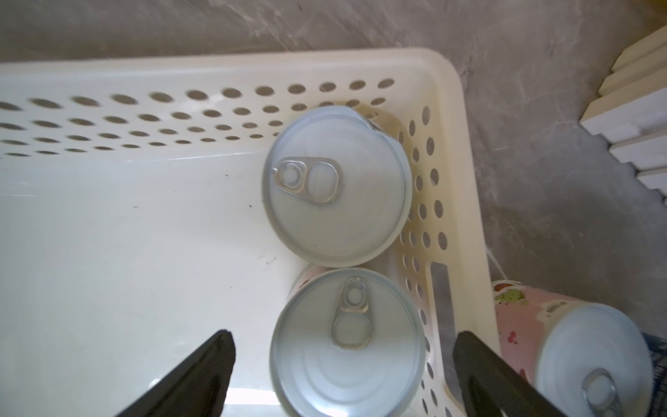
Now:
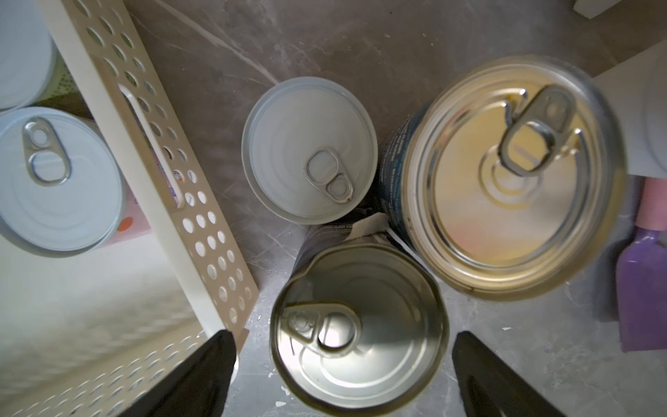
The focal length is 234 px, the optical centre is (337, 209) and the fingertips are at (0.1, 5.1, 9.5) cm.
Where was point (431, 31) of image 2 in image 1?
[614, 240]
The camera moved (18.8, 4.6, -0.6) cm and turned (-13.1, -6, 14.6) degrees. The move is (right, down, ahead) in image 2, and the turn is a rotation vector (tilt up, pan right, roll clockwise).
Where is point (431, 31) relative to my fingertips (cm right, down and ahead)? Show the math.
Match in image 1: (614, 240)
Lens distortion: small
Corrected for the turn = (614, 240) rotated by (13.1, 6, -14.6) degrees = (684, 100)
Shift in x = 684 - 431 = 253 px
Pixels from centre = 684 - 337 = 347 px
Depth = (focal length * move right - pixels from centre * move ahead) / shift = (234 * 18.8 - 347 * (-0.6)) / 253 = (4399.2 - (-208.2)) / 253 = 4607.4 / 253 = 18.2 cm
Right of the camera ≈ 7.3 cm
Down from the camera ≈ -12.9 cm
From the fingertips = (right, down, depth) - fingertips = (7.3, -12.9, 18.2) - (0.1, 5.1, 9.5) = (7.2, -18.0, 8.7) cm
Would the fingertips close on that exact spot? no
